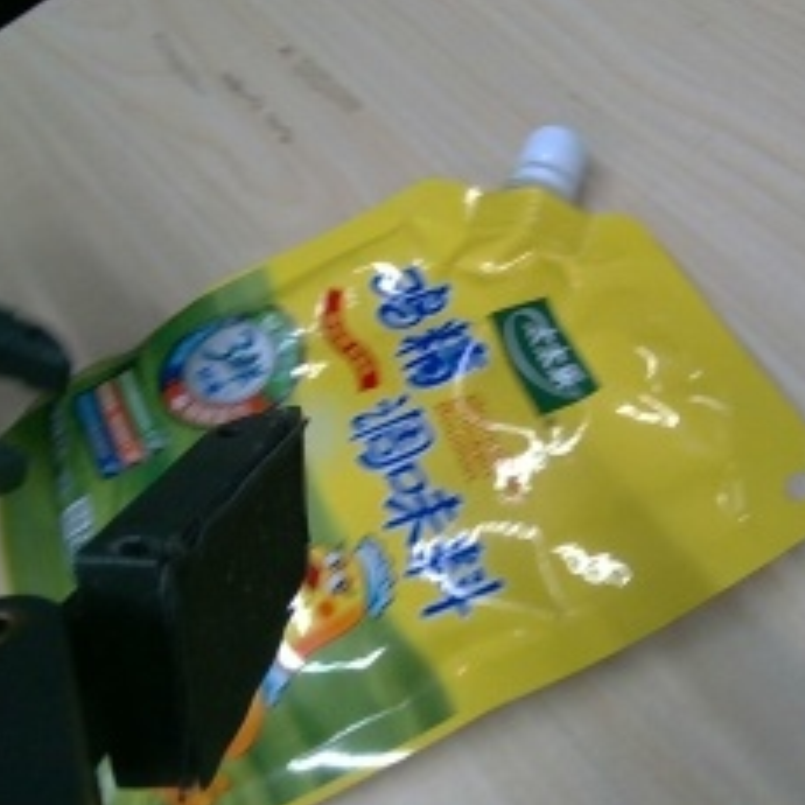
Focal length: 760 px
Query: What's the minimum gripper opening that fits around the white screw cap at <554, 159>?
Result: approx. 1.9 centimetres
